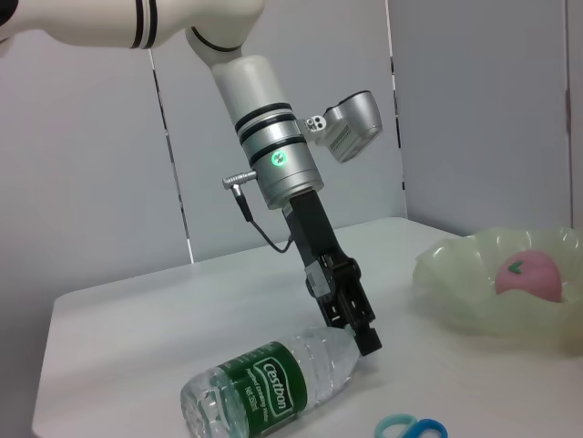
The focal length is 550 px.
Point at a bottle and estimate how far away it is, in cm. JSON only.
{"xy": [246, 397], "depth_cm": 39.6}
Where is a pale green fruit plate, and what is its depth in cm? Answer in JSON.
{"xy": [456, 271], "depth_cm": 63.4}
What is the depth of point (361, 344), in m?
0.469
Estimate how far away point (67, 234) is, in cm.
87.2
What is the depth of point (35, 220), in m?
0.852
